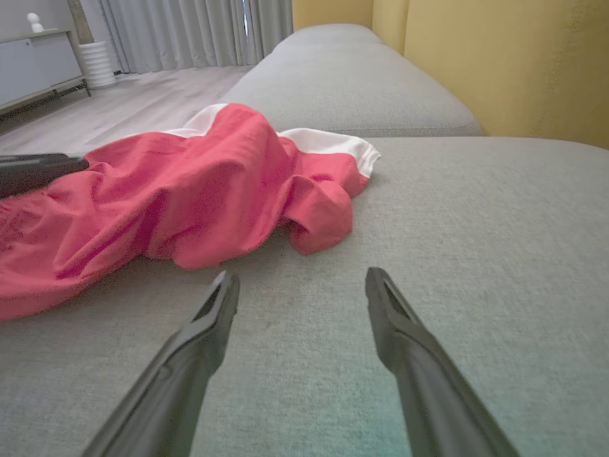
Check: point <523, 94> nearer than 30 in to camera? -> yes
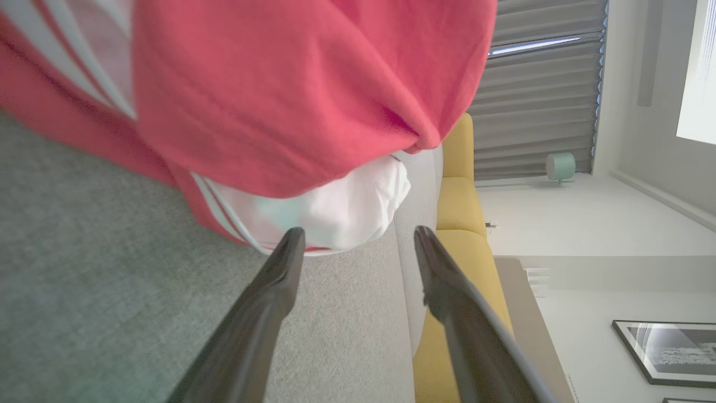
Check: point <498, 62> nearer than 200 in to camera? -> yes
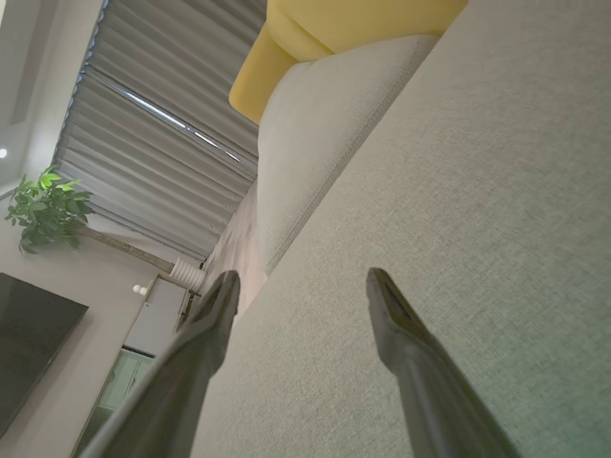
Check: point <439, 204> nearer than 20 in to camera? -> yes
